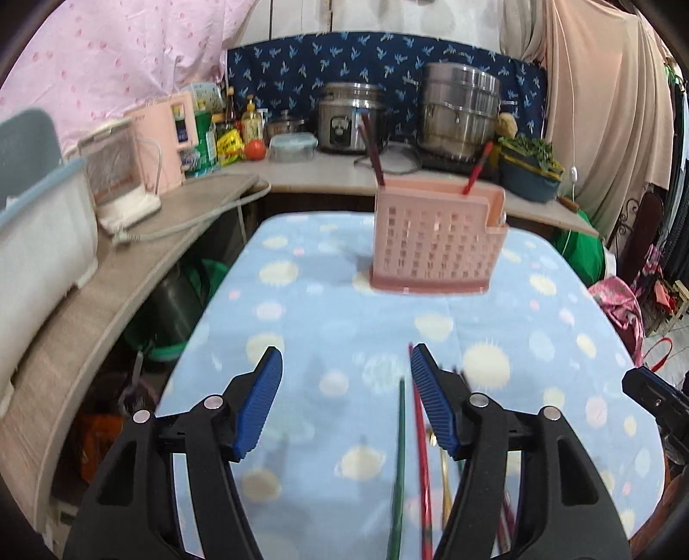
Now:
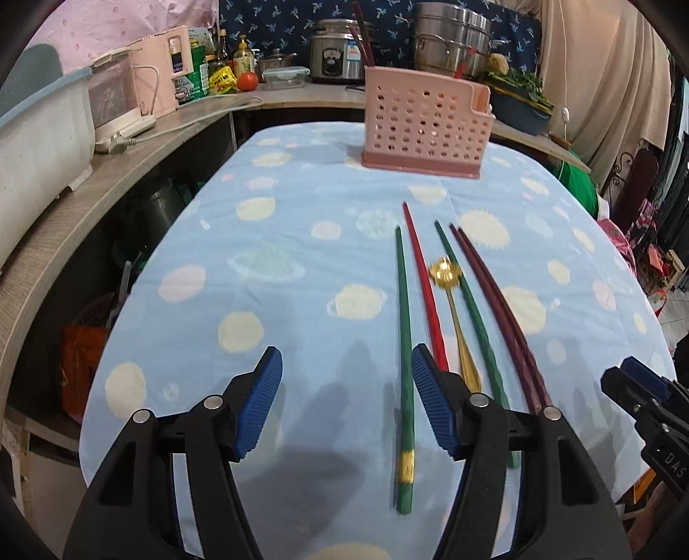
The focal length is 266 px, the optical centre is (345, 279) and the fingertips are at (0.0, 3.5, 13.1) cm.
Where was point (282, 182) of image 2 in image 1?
[289, 311]
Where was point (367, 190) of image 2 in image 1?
[375, 327]
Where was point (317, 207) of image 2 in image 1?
[325, 352]
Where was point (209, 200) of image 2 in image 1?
[217, 328]
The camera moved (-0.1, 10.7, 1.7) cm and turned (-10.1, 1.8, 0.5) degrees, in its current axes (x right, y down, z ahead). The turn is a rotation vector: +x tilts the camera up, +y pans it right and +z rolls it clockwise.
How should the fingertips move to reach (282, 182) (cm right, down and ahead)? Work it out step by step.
Match in image 1: (289, 311)
Lens distortion: too large to triangulate
Depth ≈ 31.7 cm
Right of the camera ≈ -8.1 cm
Down from the camera ≈ -12.4 cm
Offset = (right, down, depth) − fingertips = (-8.1, -12.4, 31.7) − (0.0, 3.5, 13.1) = (-8.1, -15.9, 18.6) cm
Would the fingertips close on that exact spot? no
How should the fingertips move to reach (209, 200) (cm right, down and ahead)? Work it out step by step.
Match in image 1: (217, 328)
Lens distortion: too large to triangulate
Depth ≈ 29.1 cm
Right of the camera ≈ -17.1 cm
Down from the camera ≈ -9.9 cm
Offset = (right, down, depth) − fingertips = (-17.1, -9.9, 29.1) − (0.0, 3.5, 13.1) = (-17.1, -13.4, 16.0) cm
Would the fingertips close on that exact spot? no
